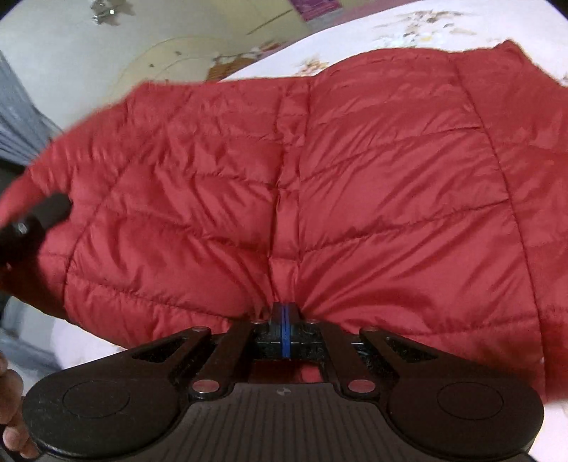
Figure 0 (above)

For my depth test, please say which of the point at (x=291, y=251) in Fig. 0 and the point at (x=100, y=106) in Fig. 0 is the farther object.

The point at (x=100, y=106) in Fig. 0.

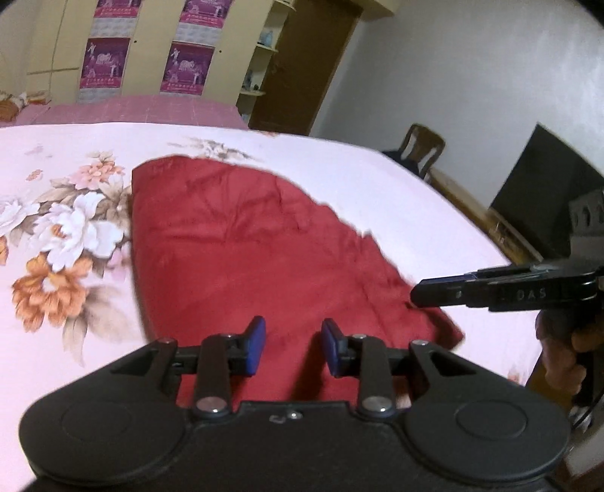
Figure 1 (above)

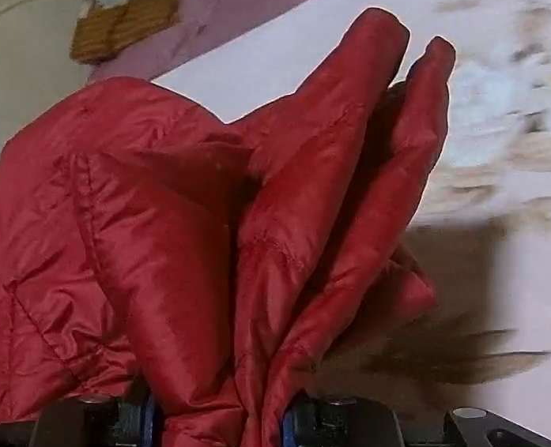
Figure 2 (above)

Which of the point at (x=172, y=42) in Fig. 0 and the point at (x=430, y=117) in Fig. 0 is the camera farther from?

The point at (x=172, y=42) in Fig. 0.

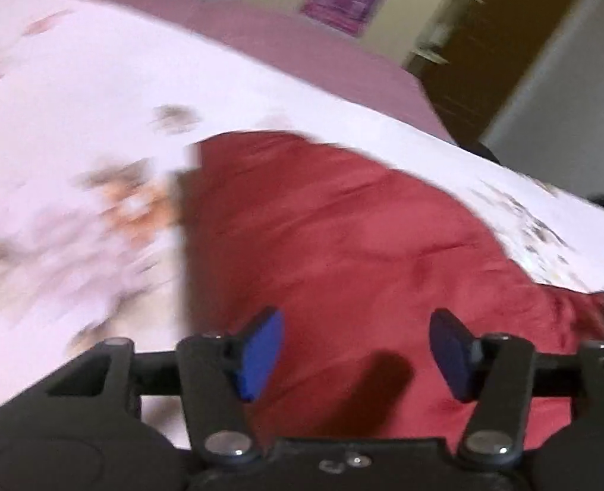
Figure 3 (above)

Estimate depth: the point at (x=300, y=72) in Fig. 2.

19.9 in.

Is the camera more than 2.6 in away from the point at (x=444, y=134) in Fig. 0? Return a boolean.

True

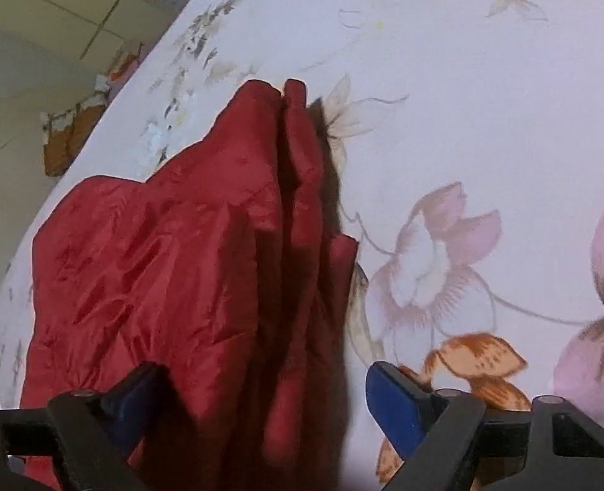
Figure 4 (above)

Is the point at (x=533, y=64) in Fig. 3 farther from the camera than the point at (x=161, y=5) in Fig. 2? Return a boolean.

True

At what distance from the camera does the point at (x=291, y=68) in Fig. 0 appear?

16.1 in.

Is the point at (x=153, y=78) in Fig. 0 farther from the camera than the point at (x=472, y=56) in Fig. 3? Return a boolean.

False

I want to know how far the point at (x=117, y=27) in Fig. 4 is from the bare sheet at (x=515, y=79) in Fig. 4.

110.5 in.

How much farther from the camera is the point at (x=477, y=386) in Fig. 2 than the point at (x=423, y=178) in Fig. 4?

2.6 in.

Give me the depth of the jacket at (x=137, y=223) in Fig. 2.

5.5 in.

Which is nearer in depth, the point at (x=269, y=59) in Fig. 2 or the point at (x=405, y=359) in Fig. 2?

The point at (x=405, y=359) in Fig. 2.

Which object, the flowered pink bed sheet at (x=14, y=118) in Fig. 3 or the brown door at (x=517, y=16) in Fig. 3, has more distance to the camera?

The brown door.

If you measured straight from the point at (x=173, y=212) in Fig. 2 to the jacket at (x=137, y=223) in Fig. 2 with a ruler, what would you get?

0.4 in.

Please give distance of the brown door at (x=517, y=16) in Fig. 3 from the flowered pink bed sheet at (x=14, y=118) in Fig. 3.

137.5 in.

